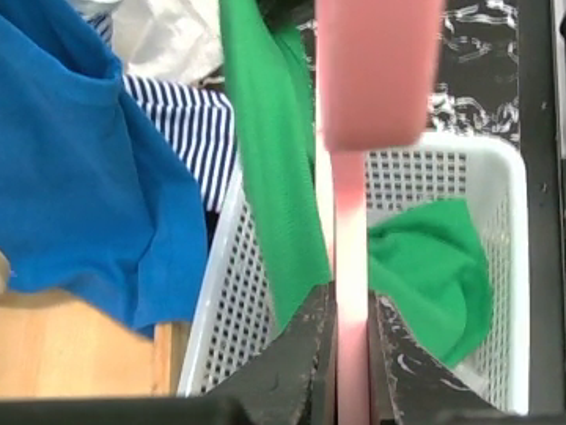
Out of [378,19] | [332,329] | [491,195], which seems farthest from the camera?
[491,195]

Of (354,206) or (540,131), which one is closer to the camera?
(354,206)

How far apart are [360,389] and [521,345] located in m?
0.37

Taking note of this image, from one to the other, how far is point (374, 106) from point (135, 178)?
0.48 metres

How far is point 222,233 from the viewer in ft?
1.81

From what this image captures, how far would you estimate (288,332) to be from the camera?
0.365 ft

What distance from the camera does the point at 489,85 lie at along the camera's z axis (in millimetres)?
678

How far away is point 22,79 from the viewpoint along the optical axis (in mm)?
438

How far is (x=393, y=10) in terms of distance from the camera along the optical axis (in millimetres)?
78

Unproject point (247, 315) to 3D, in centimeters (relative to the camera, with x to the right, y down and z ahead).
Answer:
(-3.1, 9.4, 56.6)

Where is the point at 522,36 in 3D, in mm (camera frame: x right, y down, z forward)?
(286, -210, 705)

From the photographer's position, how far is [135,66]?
26.37 inches

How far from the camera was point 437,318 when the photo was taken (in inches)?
18.95

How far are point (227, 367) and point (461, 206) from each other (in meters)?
0.26

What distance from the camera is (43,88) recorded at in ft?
1.45

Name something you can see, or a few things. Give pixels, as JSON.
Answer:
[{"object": "pink hanger", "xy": [371, 0]}]

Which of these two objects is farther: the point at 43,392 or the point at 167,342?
the point at 43,392

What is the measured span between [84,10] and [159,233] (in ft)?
0.79
